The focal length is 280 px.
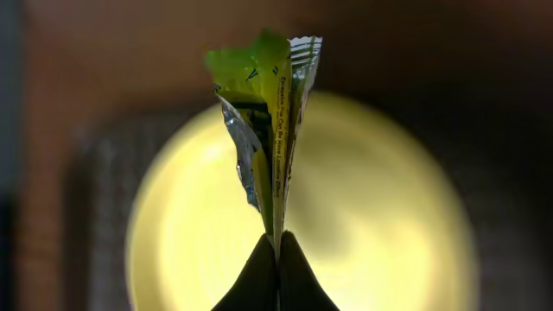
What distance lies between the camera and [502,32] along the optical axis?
16.4 centimetres

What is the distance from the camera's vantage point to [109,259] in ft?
0.66

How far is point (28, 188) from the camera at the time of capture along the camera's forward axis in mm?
223

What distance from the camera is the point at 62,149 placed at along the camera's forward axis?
8.65 inches

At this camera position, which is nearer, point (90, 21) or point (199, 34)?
point (199, 34)

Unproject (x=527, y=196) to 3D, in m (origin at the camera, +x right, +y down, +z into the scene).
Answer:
(0.140, 0.023, 0.153)

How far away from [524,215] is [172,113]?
0.730 feet

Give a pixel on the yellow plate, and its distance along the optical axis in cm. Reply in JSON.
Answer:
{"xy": [363, 225], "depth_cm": 16.3}

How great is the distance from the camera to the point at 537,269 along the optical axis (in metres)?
0.15

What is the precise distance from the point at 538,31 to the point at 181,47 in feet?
0.74

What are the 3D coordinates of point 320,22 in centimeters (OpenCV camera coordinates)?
(3.2, -8.9, 18.7)

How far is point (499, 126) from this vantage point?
15.9cm

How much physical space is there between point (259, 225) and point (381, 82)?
118mm

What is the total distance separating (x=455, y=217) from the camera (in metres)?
0.14

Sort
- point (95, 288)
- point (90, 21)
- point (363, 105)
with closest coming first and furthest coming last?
point (363, 105)
point (95, 288)
point (90, 21)

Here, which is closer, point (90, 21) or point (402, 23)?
point (402, 23)

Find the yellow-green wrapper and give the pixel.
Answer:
[269,112]

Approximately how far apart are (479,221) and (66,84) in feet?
1.01

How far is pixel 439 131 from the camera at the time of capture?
0.543 feet
